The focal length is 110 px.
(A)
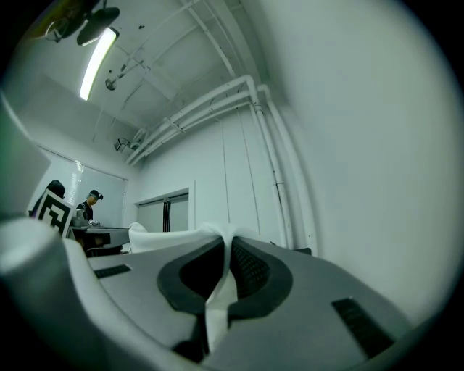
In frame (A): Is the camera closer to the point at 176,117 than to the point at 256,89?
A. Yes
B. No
B. No
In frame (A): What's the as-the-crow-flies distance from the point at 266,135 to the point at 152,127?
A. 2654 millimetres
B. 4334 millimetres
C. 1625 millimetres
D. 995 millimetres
A. 2654 millimetres
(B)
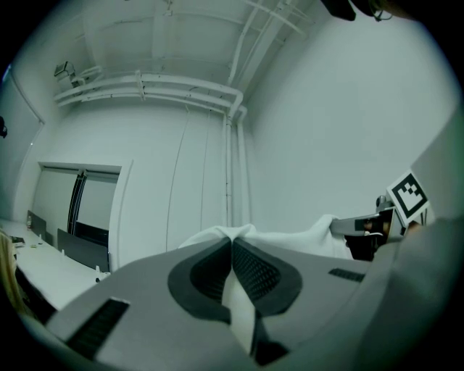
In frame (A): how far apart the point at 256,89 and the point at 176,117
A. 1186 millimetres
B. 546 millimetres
A. 1186 millimetres
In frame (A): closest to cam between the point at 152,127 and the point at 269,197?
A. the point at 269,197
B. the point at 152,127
A. the point at 269,197
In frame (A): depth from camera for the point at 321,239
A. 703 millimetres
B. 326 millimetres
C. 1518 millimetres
A. 703 millimetres
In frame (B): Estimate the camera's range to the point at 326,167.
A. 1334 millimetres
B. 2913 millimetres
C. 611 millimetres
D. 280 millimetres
C. 611 millimetres
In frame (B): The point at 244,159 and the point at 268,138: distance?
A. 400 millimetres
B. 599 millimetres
A. 400 millimetres
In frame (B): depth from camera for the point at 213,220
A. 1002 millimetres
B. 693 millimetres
A. 1002 millimetres
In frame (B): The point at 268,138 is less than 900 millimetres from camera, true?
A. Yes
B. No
B. No
